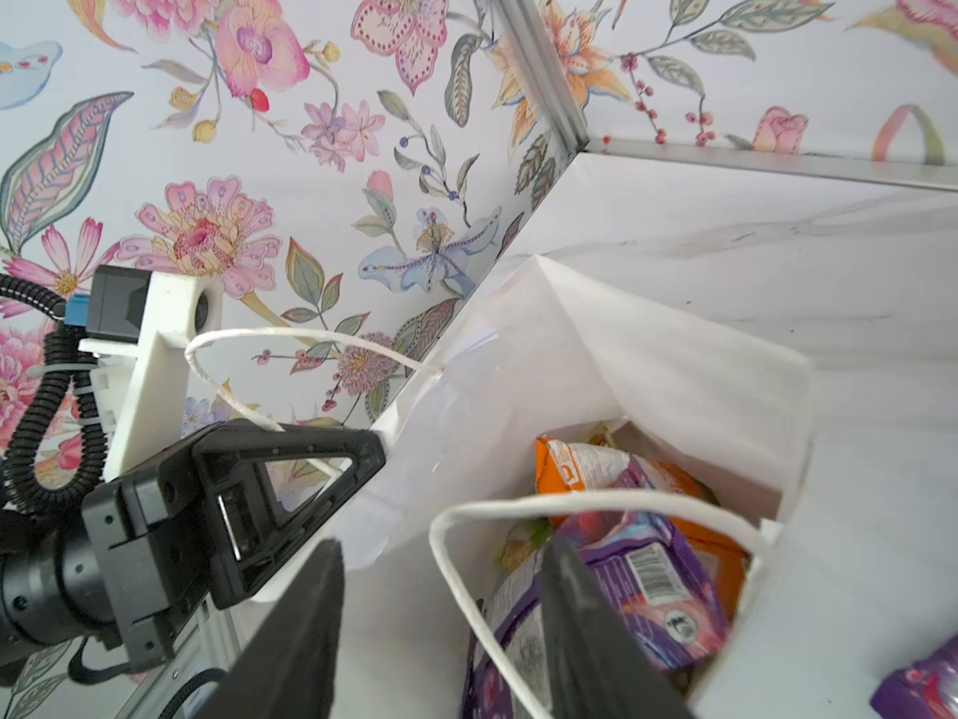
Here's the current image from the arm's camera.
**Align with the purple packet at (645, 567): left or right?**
right

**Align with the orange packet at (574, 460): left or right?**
right

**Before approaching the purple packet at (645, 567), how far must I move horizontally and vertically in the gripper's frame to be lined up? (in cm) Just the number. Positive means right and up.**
10.2, -12.1

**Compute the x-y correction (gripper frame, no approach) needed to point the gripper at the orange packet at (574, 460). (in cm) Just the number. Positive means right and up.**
9.1, -13.4

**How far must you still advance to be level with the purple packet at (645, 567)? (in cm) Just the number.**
8.2

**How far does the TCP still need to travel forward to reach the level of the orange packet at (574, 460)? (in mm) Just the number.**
160

